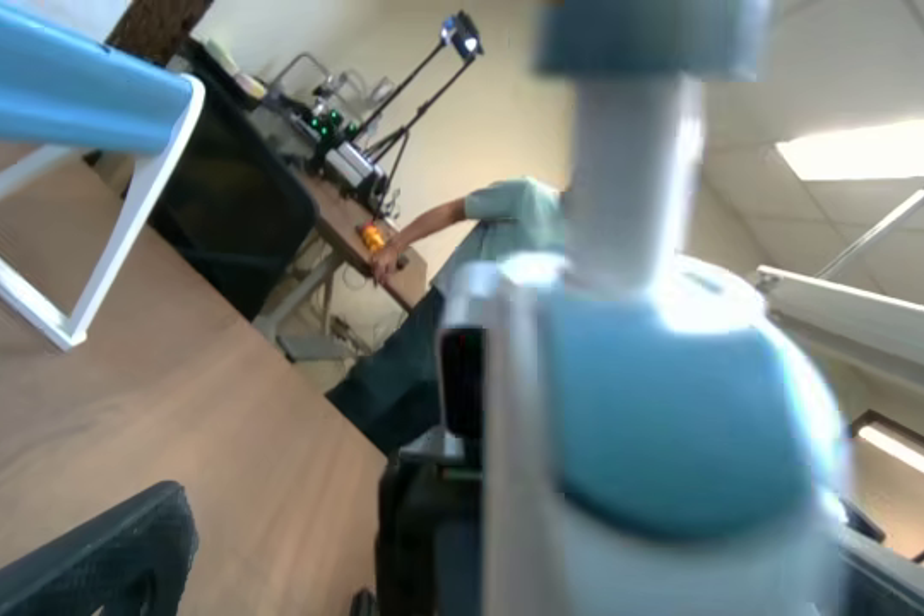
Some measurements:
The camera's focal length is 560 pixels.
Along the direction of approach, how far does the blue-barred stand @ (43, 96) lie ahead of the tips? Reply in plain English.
The axial distance from the jaws to the blue-barred stand @ (43, 96) is 273 mm.

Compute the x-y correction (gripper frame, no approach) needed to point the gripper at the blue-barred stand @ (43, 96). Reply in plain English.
In the end effector's frame, pointing the fingers straight at the blue-barred stand @ (43, 96) calls for a shift of 263 mm to the left and 40 mm up.

